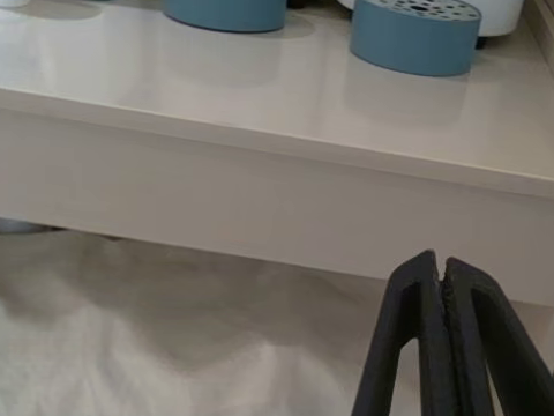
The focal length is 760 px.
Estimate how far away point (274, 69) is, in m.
0.62
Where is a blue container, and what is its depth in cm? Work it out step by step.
Pixel: (413, 34)
Edges: (353, 20), (476, 43)
Size in the image = √((476 − 353)² + (43 − 20)²) = 125 px
True size ≈ 11.3 cm
Distance from the camera = focal length × true size ÷ size in the image = 760 × 11.3 ÷ 125 = 68.7 cm
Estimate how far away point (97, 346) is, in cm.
77.0
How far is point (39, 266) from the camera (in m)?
0.83
